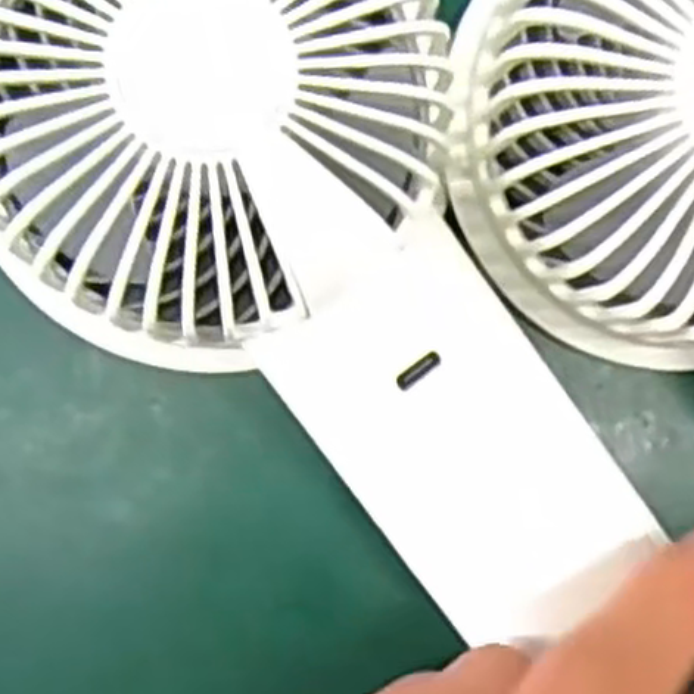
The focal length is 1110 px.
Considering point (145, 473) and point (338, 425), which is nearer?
point (338, 425)

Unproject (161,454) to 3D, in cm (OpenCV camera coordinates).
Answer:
(-3.5, 2.0, 21.1)

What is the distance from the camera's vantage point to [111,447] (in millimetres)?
211

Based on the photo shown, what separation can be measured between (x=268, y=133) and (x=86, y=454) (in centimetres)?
7.5

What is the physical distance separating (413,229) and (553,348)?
0.154 feet

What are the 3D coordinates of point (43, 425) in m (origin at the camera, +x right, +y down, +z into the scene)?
(-0.056, 0.015, 0.210)

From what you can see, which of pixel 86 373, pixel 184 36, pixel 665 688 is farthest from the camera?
pixel 86 373

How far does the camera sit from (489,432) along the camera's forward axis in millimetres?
185

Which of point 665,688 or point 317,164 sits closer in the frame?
point 665,688

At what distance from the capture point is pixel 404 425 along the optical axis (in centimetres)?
18.3

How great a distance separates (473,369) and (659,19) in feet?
0.209

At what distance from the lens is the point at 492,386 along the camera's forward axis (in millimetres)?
185

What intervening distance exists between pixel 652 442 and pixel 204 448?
3.43 inches

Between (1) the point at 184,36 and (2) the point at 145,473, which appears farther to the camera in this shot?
(2) the point at 145,473

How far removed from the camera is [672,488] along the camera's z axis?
214 mm

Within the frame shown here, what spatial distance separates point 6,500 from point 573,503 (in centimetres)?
10.6

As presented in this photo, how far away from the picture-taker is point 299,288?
0.580 ft

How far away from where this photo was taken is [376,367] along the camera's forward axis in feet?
0.596

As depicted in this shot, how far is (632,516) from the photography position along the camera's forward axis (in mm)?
190

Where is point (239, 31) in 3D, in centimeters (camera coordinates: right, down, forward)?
(-1.6, -4.8, 17.3)

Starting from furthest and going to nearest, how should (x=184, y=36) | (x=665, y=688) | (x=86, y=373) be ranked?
1. (x=86, y=373)
2. (x=184, y=36)
3. (x=665, y=688)

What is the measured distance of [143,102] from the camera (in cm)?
17.2

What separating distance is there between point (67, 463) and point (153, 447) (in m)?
0.016
